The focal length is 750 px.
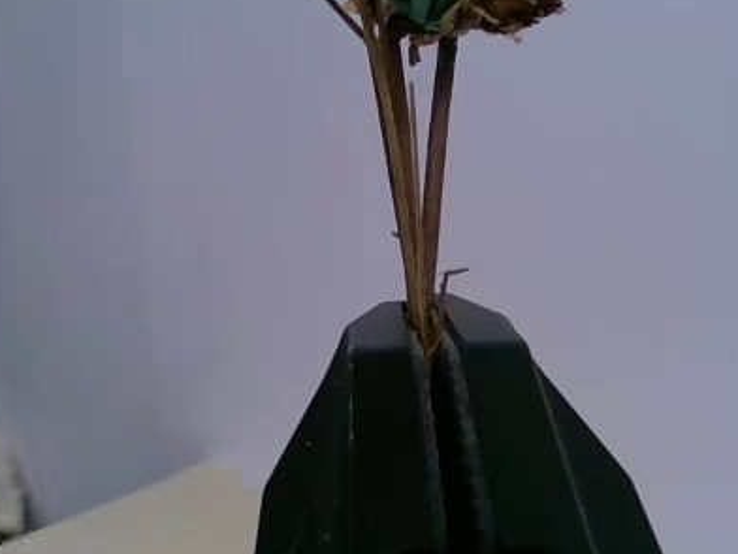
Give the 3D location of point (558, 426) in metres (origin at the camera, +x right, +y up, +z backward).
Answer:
(0.018, -0.014, -0.070)

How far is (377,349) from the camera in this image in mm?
78

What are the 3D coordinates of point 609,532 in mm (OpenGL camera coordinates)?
(20, -22, -63)

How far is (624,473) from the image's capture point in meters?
0.068

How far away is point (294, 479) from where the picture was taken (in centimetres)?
6.8

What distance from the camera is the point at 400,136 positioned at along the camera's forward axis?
0.337 feet

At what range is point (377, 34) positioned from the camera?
0.101 m

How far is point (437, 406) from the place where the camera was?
81mm

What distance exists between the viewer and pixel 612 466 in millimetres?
68

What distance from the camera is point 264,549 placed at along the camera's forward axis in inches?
2.51

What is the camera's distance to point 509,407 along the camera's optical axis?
7.1cm
